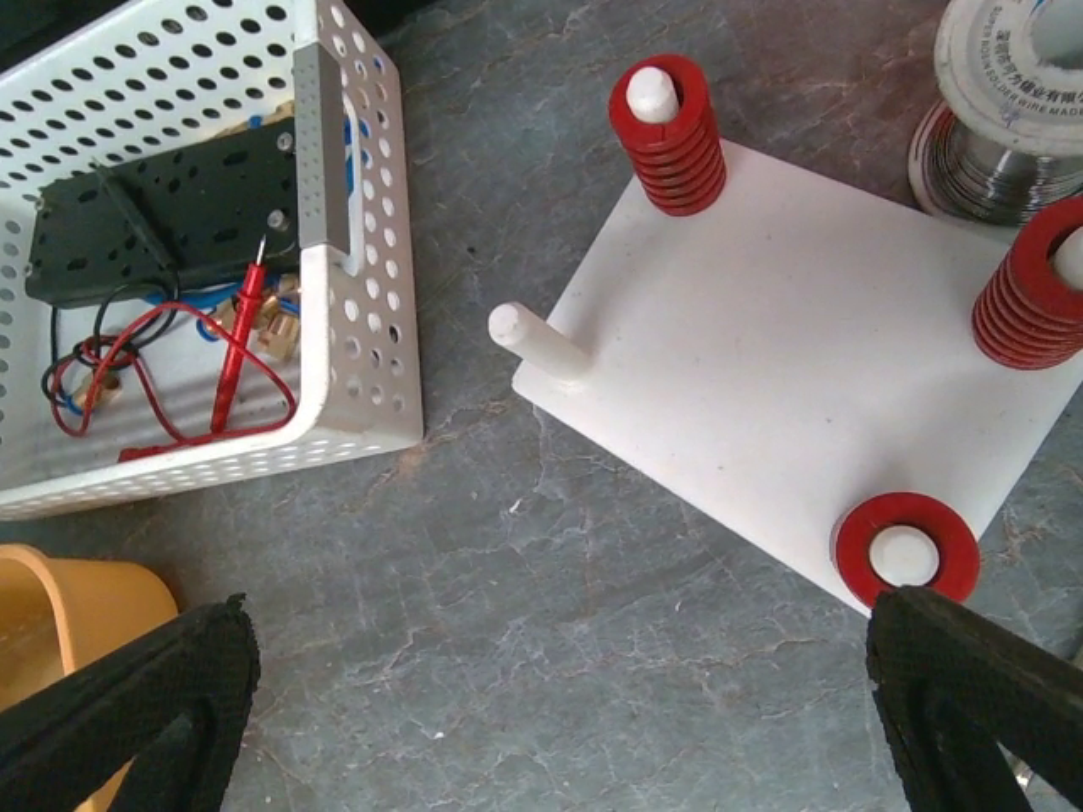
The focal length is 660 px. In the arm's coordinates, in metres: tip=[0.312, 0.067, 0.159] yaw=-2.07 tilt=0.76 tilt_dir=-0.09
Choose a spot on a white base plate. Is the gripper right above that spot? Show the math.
White base plate: at (791, 371)
Spot straight below the gripper: (697, 580)
Error right in the image: about 0.037 m
Error up in the image: about 0.068 m
Image right, in the arm's axes = (cos(yaw), sin(yaw)) = (cos(-2.07), sin(-2.07)) = (-0.479, -0.878)
Image up, in the arm's axes = (-sin(yaw), cos(yaw)) = (0.878, -0.479)
Move = error right * image right + error up * image up = 0.037 * (-0.479, -0.878) + 0.068 * (0.878, -0.479) = (0.042, -0.065) m
Target = tip + move = (0.312, 0.067) + (0.042, -0.065) = (0.354, 0.002) m
Distance to move = sqrt(0.042^2 + (-0.065)^2) = 0.077 m
Lined up (within 0.02 m)? 0.077 >= 0.02, so no
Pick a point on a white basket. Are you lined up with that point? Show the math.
White basket: at (159, 75)
Spot straight below the gripper: (697, 580)
Error right in the image: about -0.228 m
Error up in the image: about 0.230 m
Image right, in the arm's axes = (cos(yaw), sin(yaw)) = (cos(-2.07), sin(-2.07)) = (-0.479, -0.878)
Image up, in the arm's axes = (-sin(yaw), cos(yaw)) = (0.878, -0.479)
Move = error right * image right + error up * image up = -0.228 * (-0.479, -0.878) + 0.230 * (0.878, -0.479) = (0.311, 0.090) m
Target = tip + move = (0.312, 0.067) + (0.311, 0.090) = (0.623, 0.157) m
Distance to move = sqrt(0.311^2 + 0.090^2) = 0.324 m
Lined up (within 0.02 m)? 0.324 >= 0.02, so no
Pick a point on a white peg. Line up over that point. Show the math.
White peg: at (520, 330)
Spot straight below the gripper: (697, 580)
Error right in the image: about -0.036 m
Error up in the image: about 0.074 m
Image right, in the arm's axes = (cos(yaw), sin(yaw)) = (cos(-2.07), sin(-2.07)) = (-0.479, -0.878)
Image up, in the arm's axes = (-sin(yaw), cos(yaw)) = (0.878, -0.479)
Move = error right * image right + error up * image up = -0.036 * (-0.479, -0.878) + 0.074 * (0.878, -0.479) = (0.082, -0.004) m
Target = tip + move = (0.312, 0.067) + (0.082, -0.004) = (0.394, 0.063) m
Distance to move = sqrt(0.082^2 + (-0.004)^2) = 0.082 m
Lined up before the move (within 0.02 m)? 0.082 >= 0.02, so no
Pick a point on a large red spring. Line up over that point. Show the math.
Large red spring: at (674, 156)
Spot straight below the gripper: (697, 580)
Error right in the image: about 0.010 m, ignoring height (the point only appears left of the landing spot because of the viewpoint)
Error up in the image: about 0.128 m
Image right, in the arm's axes = (cos(yaw), sin(yaw)) = (cos(-2.07), sin(-2.07)) = (-0.479, -0.878)
Image up, in the arm's axes = (-sin(yaw), cos(yaw)) = (0.878, -0.479)
Move = error right * image right + error up * image up = 0.010 * (-0.479, -0.878) + 0.128 * (0.878, -0.479) = (0.108, -0.070) m
Target = tip + move = (0.312, 0.067) + (0.108, -0.070) = (0.420, -0.003) m
Distance to move = sqrt(0.108^2 + (-0.070)^2) = 0.129 m
Lined up before the move (within 0.02 m)? 0.129 >= 0.02, so no
